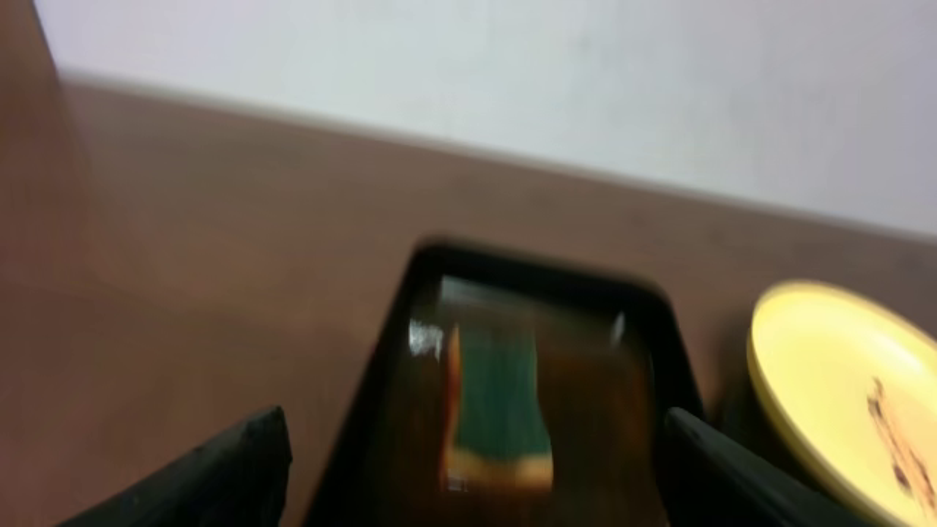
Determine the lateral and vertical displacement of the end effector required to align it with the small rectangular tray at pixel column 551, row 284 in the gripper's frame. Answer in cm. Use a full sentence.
It's 6.0 centimeters to the right and 10.0 centimeters down in the gripper's frame.
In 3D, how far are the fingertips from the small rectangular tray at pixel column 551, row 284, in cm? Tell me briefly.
It's 27.2 centimeters.
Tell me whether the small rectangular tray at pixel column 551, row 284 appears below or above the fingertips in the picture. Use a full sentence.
In the picture, the small rectangular tray at pixel column 551, row 284 is above the fingertips.
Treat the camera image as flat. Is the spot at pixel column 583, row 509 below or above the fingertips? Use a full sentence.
In the camera image, the spot at pixel column 583, row 509 is below the fingertips.
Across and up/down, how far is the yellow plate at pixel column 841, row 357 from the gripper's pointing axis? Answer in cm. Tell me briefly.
Go 26.8 centimeters to the right and 13.9 centimeters down.
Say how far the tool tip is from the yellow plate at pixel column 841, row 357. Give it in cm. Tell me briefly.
About 36.6 centimeters from the yellow plate.
